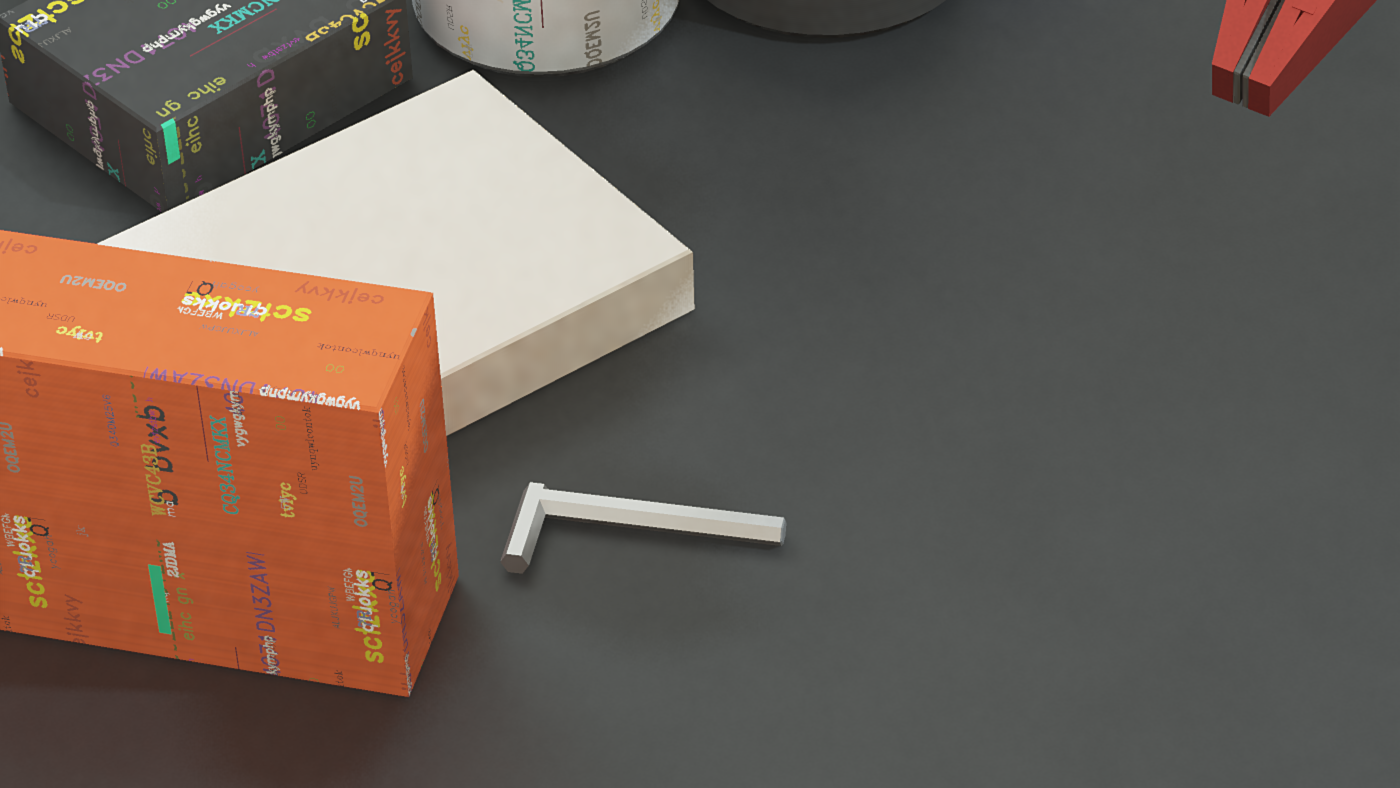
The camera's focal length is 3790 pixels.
| depth at the hex key at pixel (628, 517) | 89.0 cm |
| pixel (1002, 326) depth (from camera) | 94.4 cm |
| pixel (1269, 2) vs pixel (427, 11) nearer | pixel (1269, 2) |
